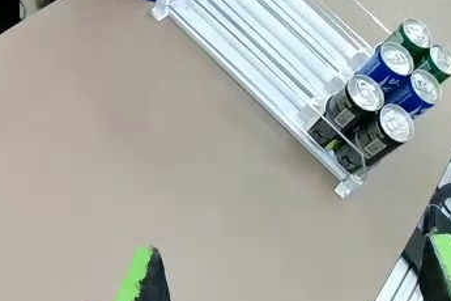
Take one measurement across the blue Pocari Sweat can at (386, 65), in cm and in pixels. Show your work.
Real size: about 5.7 cm
Opposite edges: (373, 54), (406, 82)
Size in pixels = sqrt((406 - 373)^2 + (82 - 54)^2) = 43 px
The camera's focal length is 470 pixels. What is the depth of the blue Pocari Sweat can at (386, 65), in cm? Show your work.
Distance = focal length * real size / size in pixels = 470 * 5.7 / 43 = 62.3 cm
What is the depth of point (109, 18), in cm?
63.2
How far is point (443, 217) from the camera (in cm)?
86.7
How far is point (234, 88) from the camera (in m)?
0.656
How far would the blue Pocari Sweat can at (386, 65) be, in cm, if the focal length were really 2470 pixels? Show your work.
Distance = focal length * real size / size in pixels = 2470 * 5.7 / 43 = 327.4 cm
